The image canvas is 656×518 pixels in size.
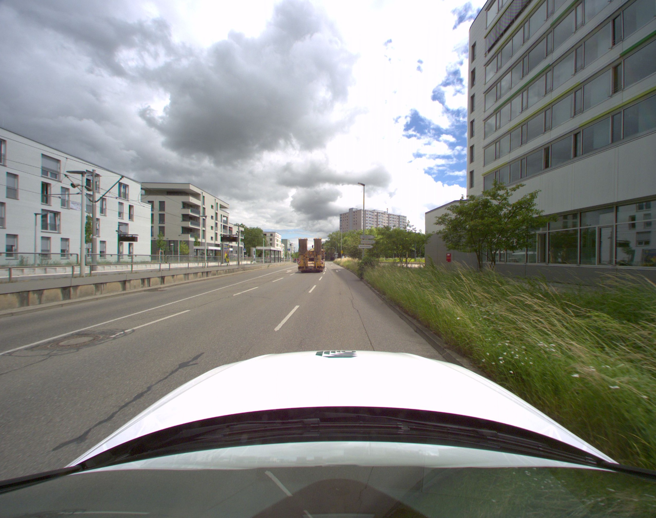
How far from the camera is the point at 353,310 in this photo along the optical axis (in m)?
7.25

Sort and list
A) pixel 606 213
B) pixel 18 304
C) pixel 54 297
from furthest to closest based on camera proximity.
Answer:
pixel 606 213, pixel 54 297, pixel 18 304

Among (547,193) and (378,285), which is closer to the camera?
(378,285)

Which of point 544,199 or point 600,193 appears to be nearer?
point 600,193

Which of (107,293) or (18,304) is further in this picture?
(107,293)

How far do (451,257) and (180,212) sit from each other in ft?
189

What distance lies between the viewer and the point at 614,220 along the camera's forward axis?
10416 millimetres

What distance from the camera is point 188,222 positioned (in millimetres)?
56038

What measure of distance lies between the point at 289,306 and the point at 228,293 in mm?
4464

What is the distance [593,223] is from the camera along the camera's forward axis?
11.8 m

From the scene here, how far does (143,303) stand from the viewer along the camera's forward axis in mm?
8682

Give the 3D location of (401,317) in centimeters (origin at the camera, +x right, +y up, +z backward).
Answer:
(171, -147, -612)

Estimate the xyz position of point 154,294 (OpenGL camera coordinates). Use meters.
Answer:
(-8.11, -1.64, -11.19)

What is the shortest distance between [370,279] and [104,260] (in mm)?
40805

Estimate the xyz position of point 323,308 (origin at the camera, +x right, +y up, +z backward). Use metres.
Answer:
(-0.28, -1.56, -7.65)

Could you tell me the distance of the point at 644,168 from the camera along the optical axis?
904 centimetres

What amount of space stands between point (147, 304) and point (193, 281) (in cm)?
813

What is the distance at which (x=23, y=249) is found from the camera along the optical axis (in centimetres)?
2542

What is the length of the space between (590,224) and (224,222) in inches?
3134

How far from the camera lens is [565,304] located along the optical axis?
4.43 metres

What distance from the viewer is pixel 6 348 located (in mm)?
4418

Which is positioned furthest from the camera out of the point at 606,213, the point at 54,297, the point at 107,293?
the point at 606,213

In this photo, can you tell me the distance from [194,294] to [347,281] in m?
8.83
